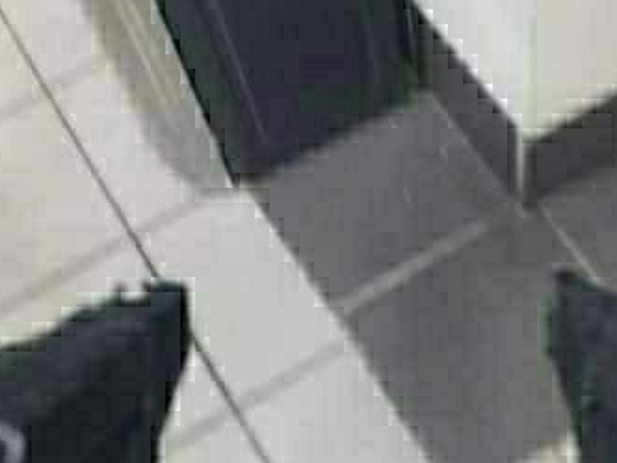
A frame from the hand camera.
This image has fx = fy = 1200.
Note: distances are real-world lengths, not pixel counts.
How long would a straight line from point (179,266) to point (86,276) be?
Around 0.12 meters.
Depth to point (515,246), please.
Around 1.42 meters.
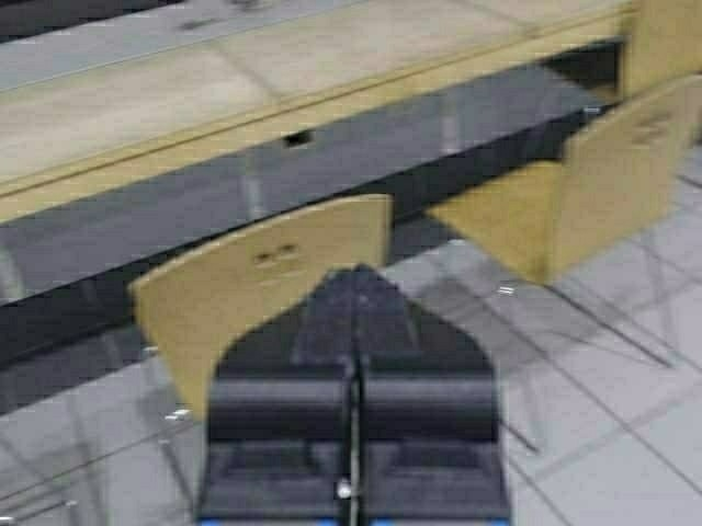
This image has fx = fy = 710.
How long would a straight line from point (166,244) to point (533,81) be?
Around 1.24 meters.
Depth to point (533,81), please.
Around 2.27 meters.
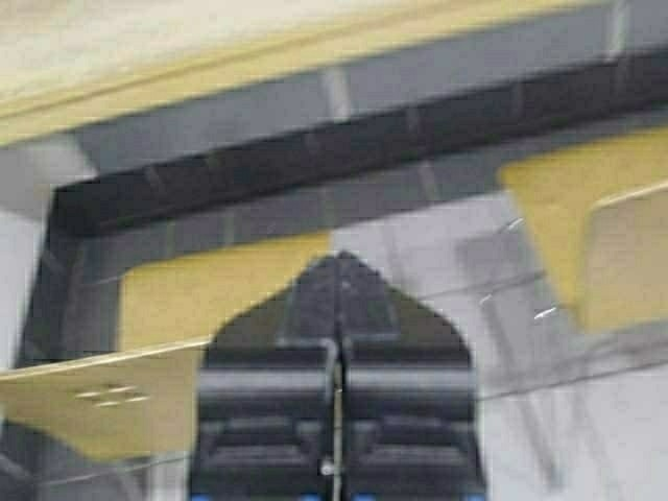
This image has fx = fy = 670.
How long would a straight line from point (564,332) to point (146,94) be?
Around 0.94 meters.
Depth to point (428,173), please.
Around 1.81 meters.
